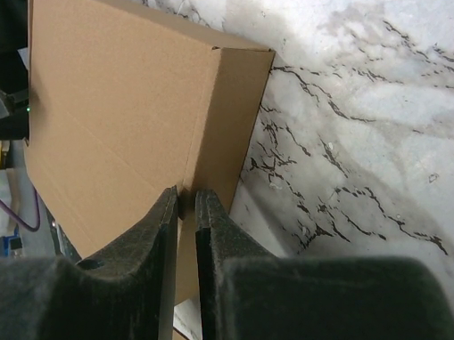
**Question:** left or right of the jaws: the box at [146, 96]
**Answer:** left

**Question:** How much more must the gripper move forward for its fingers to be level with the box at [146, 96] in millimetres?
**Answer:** 38

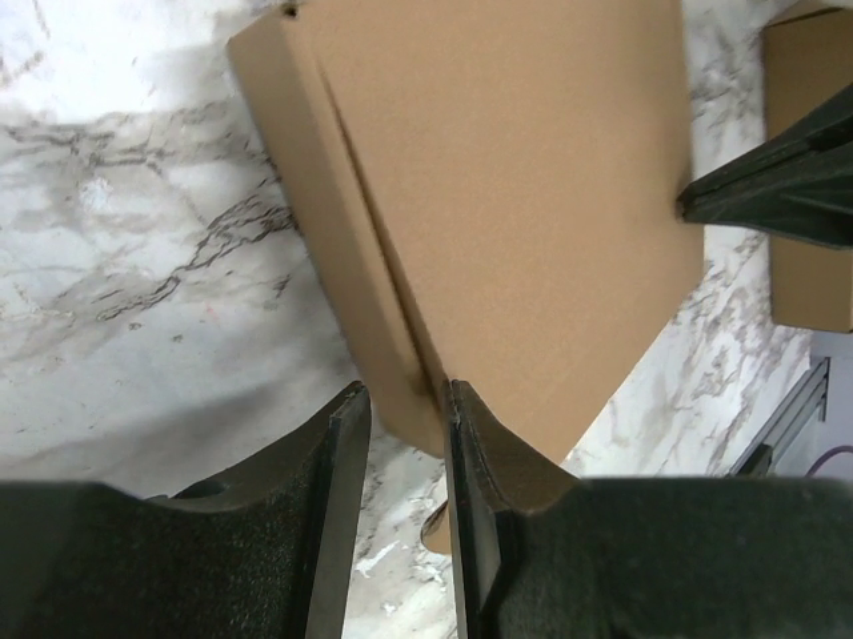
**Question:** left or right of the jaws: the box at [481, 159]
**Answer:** right

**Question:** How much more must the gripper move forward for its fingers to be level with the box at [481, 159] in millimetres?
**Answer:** 56

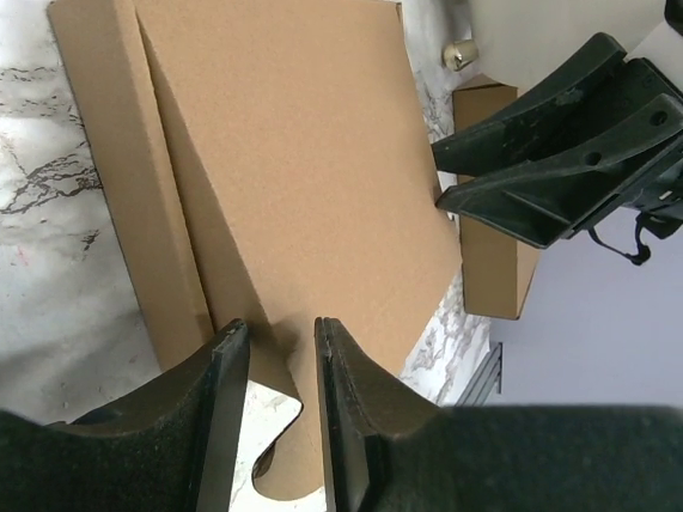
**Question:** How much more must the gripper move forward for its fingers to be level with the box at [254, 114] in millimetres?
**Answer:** 57

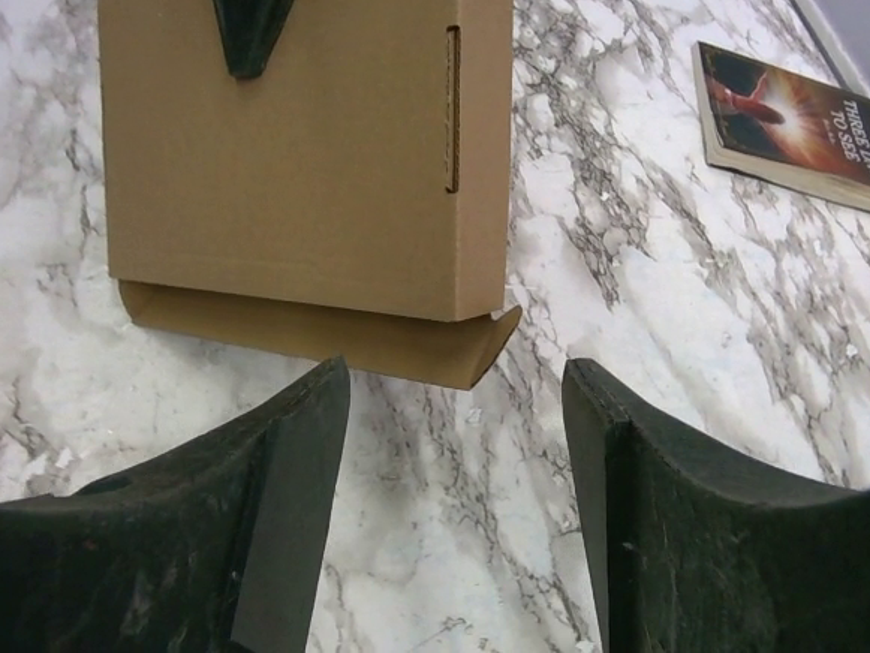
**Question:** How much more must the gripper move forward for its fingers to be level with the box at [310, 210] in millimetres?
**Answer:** 80

